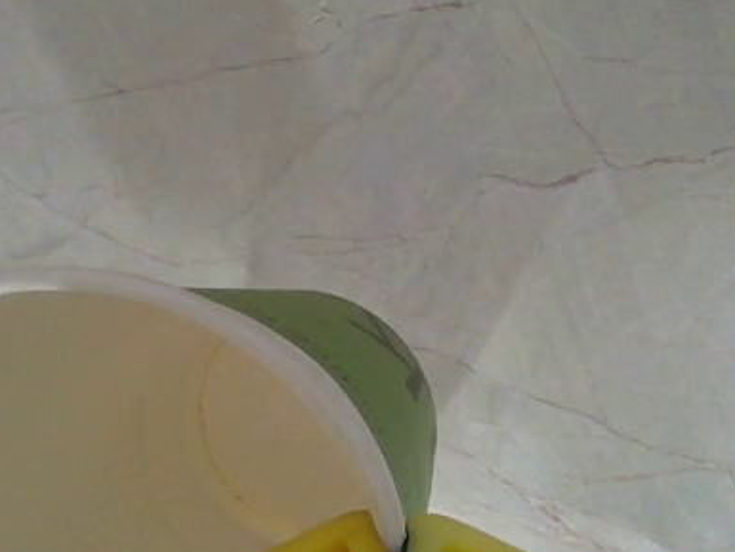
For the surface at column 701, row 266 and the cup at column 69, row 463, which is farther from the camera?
Farther: the surface at column 701, row 266
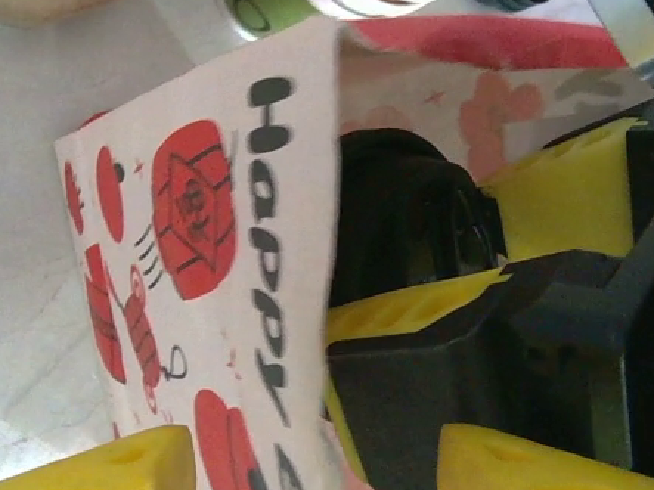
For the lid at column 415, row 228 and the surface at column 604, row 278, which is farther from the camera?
Farther: the lid at column 415, row 228
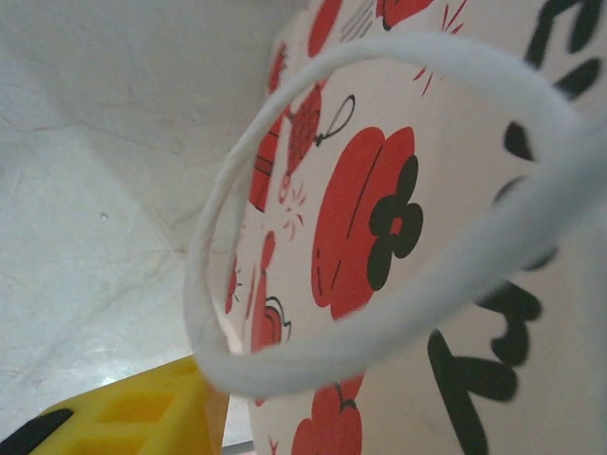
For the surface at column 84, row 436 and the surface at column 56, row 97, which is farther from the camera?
Farther: the surface at column 56, row 97
